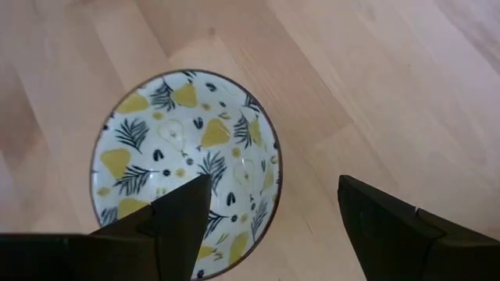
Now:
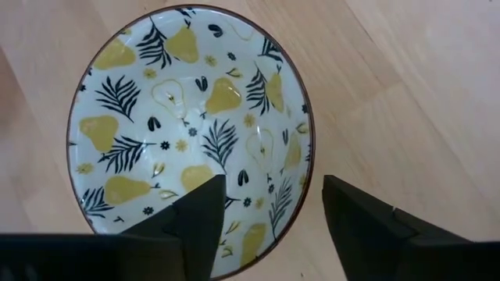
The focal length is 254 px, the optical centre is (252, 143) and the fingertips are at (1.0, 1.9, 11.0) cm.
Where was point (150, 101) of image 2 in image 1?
[156, 137]
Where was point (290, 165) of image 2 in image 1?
[266, 187]
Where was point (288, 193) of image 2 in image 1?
[264, 208]
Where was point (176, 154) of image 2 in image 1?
[175, 179]
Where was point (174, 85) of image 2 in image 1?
[176, 124]
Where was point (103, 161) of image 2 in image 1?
[117, 185]
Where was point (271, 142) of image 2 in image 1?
[253, 170]
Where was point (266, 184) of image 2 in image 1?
[249, 203]
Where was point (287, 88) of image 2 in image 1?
[263, 129]
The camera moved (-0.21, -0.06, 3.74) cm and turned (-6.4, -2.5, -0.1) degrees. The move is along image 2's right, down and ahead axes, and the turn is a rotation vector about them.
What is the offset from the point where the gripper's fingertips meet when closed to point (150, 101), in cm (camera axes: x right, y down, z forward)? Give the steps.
Same point in image 1: (156, 137)
Lens distortion: small
Without the rotation = (156, 137) rotated by (6.4, 2.5, 0.1) degrees = (168, 109)
Shift in x = 168 − 150 = 18 px
Pixels from centre = 168 − 252 = -84 px
Depth = (focal length × move right − pixels from centre × move ahead) / shift = (254 × (-0.21) − (-84) × 3.74) / 18 = (-53.34 − (-314.16)) / 18 = 260.82 / 18 = 14.5 cm
Right of the camera = (x − centre x) × depth / focal length = (150 − 252) × 14.5 / 254 = -5.8 cm
Down from the camera = (y − centre y) × depth / focal length = (101 − 143) × 14.5 / 254 = -2.4 cm
Offset = (right, down, depth) − fingertips = (-5.8, -2.4, 14.5) − (1.0, 1.9, 11.0) = (-6.8, -4.3, 3.5) cm
Between the fingers? no
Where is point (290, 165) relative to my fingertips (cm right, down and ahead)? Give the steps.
Same point in image 1: (266, 187)
Lens distortion: small
Without the rotation = (266, 187) rotated by (6.4, 2.5, 0.1) degrees = (277, 158)
Shift in x = 277 − 290 = -13 px
Pixels from centre = 277 − 252 = 25 px
Depth = (focal length × move right − pixels from centre × move ahead) / shift = (254 × (-0.21) − 25 × 3.74) / (-13) = (-53.34 − 93.5) / (-13) = -146.84 / (-13) = 11.3 cm
Right of the camera = (x − centre x) × depth / focal length = (290 − 252) × 11.3 / 254 = 1.7 cm
Down from the camera = (y − centre y) × depth / focal length = (165 − 143) × 11.3 / 254 = 1.0 cm
Offset = (right, down, depth) − fingertips = (1.7, 1.0, 11.3) − (1.0, 1.9, 11.0) = (0.7, -0.9, 0.3) cm
Between the fingers? maybe
